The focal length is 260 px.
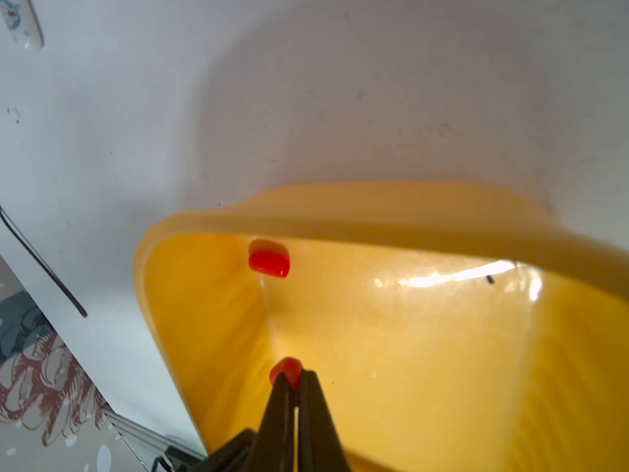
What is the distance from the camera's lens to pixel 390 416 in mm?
170

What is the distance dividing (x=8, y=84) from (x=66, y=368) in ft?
1.699

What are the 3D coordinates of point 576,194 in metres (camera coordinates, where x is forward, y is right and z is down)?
(0.094, 0.084, -0.012)

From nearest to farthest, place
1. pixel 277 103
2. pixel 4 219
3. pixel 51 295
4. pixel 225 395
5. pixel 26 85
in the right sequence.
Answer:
pixel 277 103 → pixel 225 395 → pixel 26 85 → pixel 4 219 → pixel 51 295

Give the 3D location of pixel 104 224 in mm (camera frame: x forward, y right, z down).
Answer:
(212, -182, -10)

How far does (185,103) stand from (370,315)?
14.2 cm

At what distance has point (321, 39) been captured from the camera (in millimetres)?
99

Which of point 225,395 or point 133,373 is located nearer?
point 225,395

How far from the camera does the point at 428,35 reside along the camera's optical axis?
8.8 cm

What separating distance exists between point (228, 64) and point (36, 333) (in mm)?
612

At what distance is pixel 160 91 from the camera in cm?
13.4

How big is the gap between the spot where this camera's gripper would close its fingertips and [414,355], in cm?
7.7

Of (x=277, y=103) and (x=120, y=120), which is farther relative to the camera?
(x=120, y=120)

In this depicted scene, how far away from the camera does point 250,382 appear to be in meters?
0.154

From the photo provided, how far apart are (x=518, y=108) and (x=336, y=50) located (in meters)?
0.063

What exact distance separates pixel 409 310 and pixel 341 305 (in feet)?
0.112

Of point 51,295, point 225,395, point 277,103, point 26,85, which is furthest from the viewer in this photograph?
point 51,295

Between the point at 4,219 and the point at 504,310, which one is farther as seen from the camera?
the point at 4,219

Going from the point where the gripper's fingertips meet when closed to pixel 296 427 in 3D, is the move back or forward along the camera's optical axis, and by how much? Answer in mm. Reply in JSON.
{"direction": "back", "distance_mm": 23}

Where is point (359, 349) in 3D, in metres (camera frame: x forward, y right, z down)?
(0.155, 0.025, 0.060)

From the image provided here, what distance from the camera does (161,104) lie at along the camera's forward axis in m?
0.138

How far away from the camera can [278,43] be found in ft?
0.343

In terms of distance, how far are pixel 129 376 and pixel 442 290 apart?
42.4 centimetres

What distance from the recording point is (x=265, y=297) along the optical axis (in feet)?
0.530

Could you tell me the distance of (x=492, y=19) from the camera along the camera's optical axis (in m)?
0.082

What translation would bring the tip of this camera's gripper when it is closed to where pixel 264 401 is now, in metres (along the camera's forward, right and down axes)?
(0.074, -0.025, 0.049)

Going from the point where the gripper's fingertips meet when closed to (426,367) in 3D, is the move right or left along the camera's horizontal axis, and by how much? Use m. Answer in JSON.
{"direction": "right", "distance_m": 0.066}
